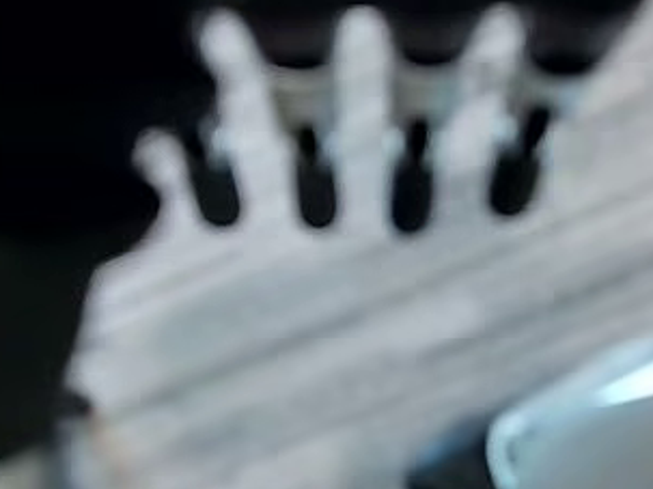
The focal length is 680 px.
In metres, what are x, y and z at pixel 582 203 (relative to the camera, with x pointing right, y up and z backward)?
(0.217, 0.034, -0.568)

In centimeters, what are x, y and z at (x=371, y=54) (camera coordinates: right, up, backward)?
(4.3, 17.1, -65.2)

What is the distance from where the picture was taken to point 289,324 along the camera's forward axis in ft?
2.032

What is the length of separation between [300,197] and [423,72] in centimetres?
4.8

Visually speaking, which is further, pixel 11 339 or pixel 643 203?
pixel 643 203

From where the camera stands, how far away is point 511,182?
0.143 m

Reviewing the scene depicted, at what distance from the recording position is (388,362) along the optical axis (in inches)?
23.05

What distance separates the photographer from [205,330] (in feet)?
2.105

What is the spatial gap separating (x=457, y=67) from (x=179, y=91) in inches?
2.54

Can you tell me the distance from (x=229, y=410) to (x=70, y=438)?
16.6 cm

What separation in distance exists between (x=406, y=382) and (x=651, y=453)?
0.440 meters

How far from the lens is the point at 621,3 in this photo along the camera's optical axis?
0.301 ft

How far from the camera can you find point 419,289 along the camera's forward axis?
592 millimetres

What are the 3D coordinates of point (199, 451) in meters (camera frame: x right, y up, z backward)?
(-0.117, -0.191, -0.618)

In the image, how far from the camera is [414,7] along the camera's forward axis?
95mm

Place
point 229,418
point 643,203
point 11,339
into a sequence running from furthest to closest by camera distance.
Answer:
1. point 229,418
2. point 643,203
3. point 11,339

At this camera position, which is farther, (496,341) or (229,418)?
(229,418)

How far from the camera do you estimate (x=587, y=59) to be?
108 mm

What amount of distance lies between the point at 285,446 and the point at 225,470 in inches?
2.42

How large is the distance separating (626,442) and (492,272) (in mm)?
418

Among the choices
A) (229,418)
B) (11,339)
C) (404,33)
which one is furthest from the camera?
(229,418)

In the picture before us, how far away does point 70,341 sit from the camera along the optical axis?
71mm

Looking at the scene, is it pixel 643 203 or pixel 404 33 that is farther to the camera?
pixel 643 203
